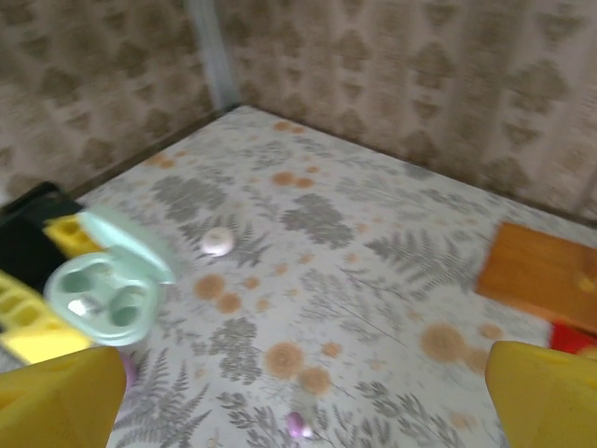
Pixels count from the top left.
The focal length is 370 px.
Pick the farther one: the earbud at x=298, y=427 or point x=128, y=232.
earbud at x=298, y=427

Pick the farther one: point x=265, y=388 or point x=386, y=50.
point x=386, y=50

Pick the farther one: point x=486, y=342 or point x=480, y=19.
point x=480, y=19

Pick the farther one: point x=99, y=217 or point x=477, y=287.
point x=477, y=287

Please estimate how far point x=99, y=217 lies from the earbud at x=298, y=427. Report lengths in m. Just the number.
0.264

